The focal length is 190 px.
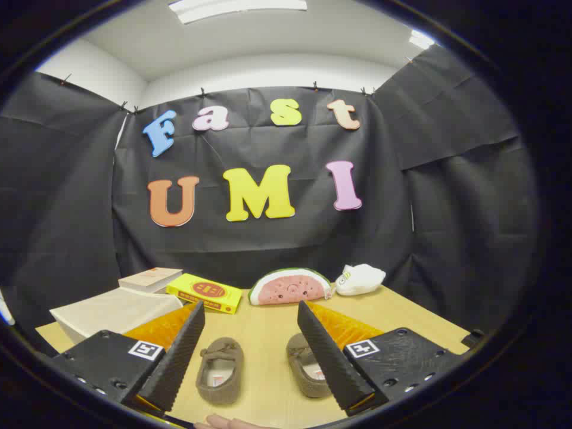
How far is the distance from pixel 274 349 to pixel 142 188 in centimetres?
118.7

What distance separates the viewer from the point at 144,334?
6.4 centimetres

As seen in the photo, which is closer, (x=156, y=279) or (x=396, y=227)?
(x=156, y=279)

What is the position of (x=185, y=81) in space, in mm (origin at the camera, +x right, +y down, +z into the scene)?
(-780, -1327, 1062)

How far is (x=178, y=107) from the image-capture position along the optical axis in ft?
3.347

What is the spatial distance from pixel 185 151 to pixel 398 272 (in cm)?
153.0

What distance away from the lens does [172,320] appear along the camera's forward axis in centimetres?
9.2

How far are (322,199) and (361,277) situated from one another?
19.75 inches

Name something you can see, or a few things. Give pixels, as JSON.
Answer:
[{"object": "wooden table", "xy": [406, 313]}, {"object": "beige storage box", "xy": [113, 310]}]

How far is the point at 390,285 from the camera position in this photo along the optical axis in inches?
37.39

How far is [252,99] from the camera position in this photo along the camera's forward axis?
40.94 inches

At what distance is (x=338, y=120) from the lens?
3.448ft

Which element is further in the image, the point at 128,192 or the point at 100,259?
the point at 128,192

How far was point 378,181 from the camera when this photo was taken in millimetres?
1004

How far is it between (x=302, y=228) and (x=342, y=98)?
109.3cm

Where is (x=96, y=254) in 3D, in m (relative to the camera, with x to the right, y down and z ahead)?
(-1.079, 0.267, 0.672)

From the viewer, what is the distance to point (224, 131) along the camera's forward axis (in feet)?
3.298

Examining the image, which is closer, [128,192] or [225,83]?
[128,192]
